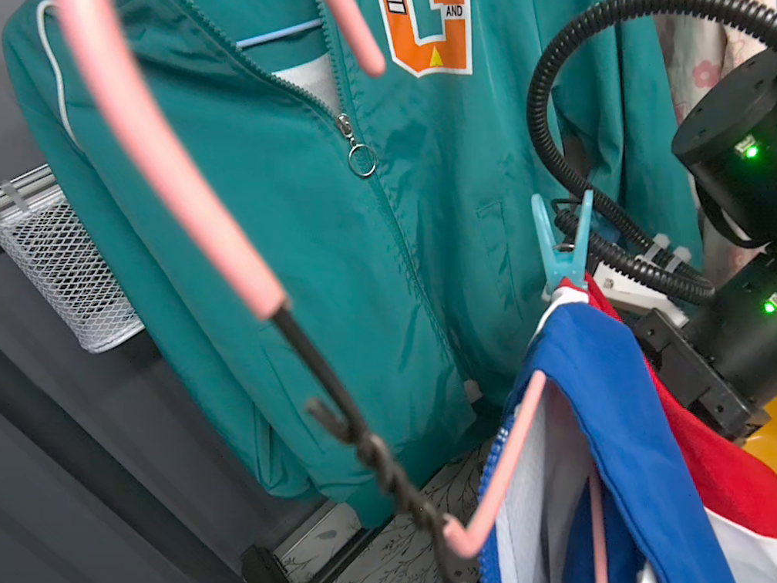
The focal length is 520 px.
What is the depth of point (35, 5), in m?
0.303
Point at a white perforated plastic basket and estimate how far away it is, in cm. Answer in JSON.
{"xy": [38, 234], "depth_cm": 36.2}
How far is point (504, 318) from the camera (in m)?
0.448
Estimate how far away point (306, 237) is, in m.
0.376
